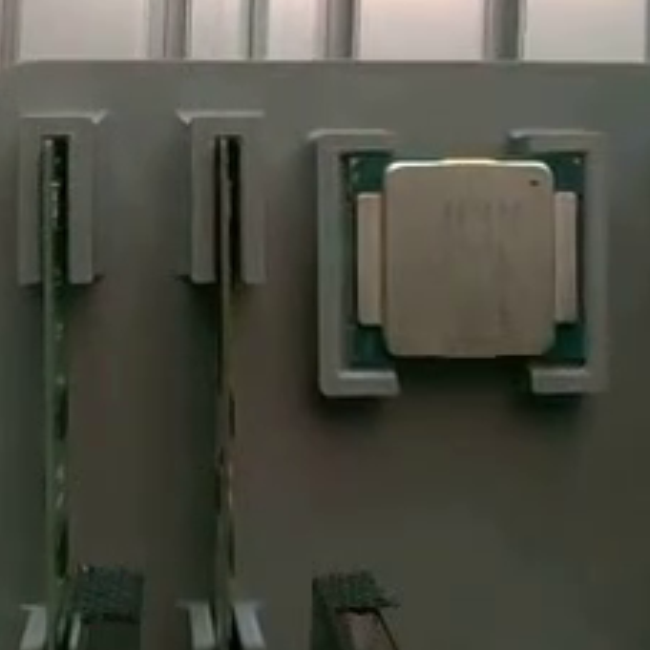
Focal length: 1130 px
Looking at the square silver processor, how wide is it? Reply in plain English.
Width-wise, the square silver processor comes in at 3.7cm.

